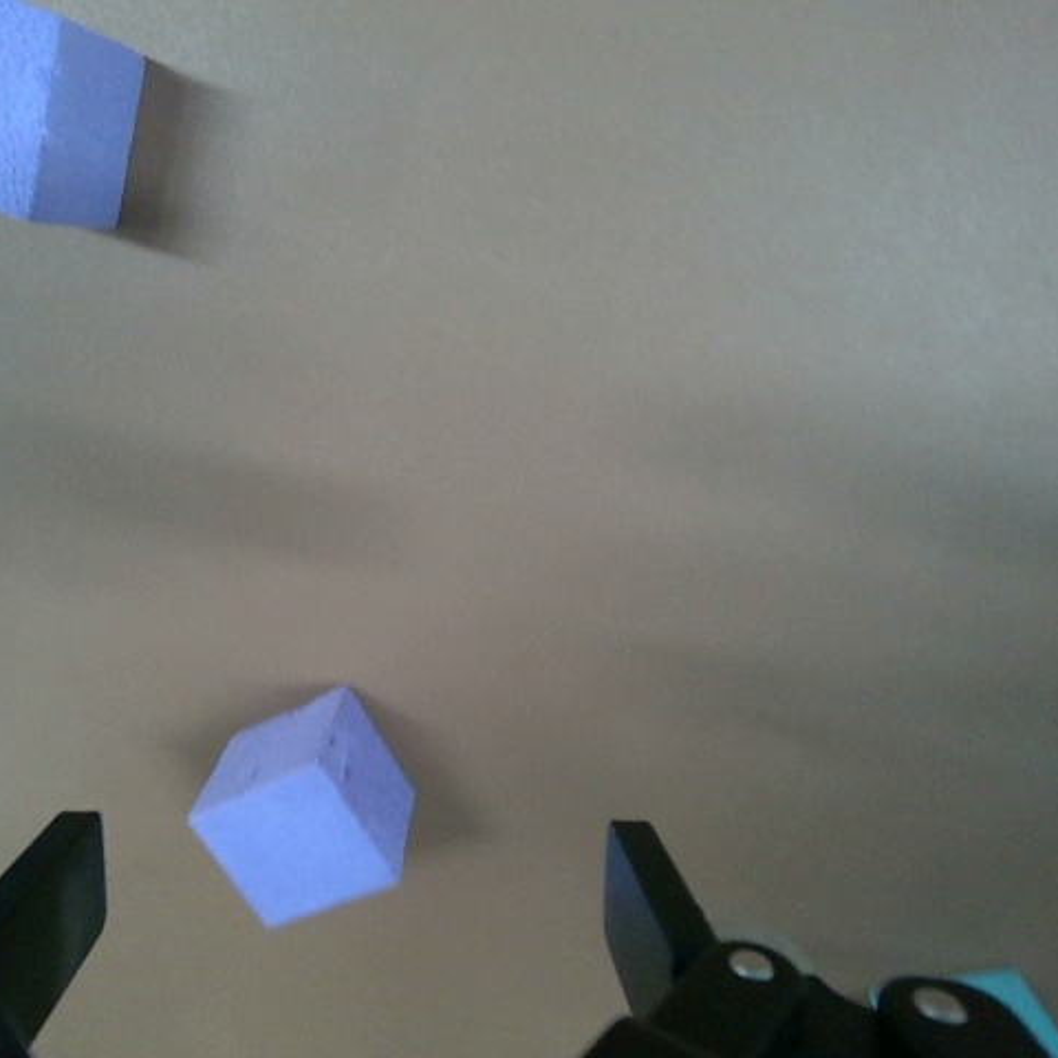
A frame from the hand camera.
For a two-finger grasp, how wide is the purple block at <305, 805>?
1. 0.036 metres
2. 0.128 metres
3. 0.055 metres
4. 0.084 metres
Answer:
4.
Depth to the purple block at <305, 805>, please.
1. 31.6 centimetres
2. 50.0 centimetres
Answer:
1.
